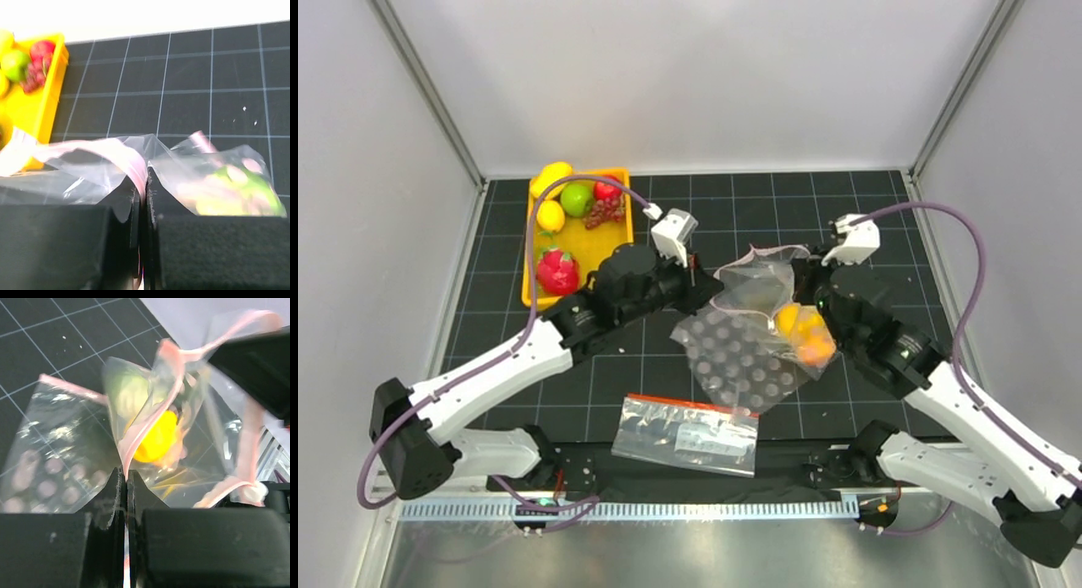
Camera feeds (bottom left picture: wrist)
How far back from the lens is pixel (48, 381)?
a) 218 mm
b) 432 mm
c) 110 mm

b)

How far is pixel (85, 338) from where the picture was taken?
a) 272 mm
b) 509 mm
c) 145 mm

b)

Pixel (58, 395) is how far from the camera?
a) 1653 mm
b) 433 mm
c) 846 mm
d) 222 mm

b)

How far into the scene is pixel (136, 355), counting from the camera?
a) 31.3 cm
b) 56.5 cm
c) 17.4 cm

b)

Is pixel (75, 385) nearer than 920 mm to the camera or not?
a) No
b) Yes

b)

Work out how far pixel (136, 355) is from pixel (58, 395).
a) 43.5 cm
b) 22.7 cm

b)

